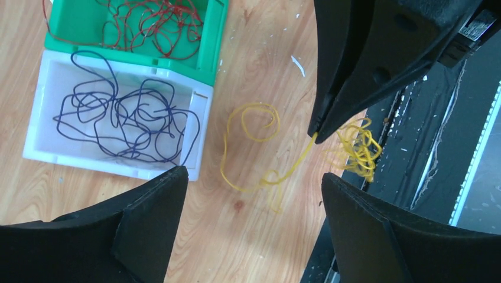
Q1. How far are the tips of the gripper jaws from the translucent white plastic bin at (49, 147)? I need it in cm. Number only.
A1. 26.2

